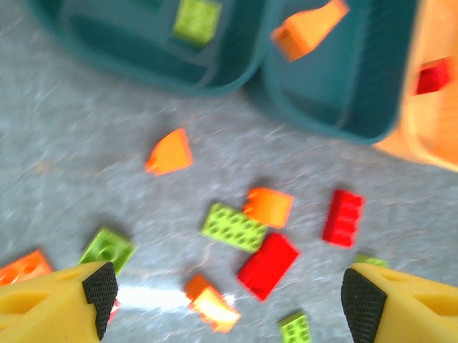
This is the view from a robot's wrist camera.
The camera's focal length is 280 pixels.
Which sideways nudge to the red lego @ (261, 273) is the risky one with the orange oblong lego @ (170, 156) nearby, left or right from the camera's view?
left
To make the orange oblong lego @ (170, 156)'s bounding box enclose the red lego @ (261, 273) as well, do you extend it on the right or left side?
right
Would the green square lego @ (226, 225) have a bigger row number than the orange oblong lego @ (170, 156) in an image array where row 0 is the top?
yes
